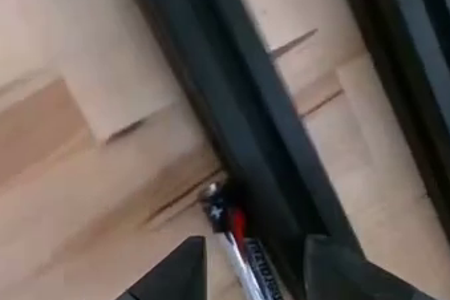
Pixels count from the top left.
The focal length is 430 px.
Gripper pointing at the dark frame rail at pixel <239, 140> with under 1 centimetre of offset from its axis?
No.
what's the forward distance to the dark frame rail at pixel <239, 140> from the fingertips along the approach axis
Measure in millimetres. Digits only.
12
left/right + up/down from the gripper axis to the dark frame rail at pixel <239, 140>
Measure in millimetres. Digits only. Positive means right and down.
[-5, -26]
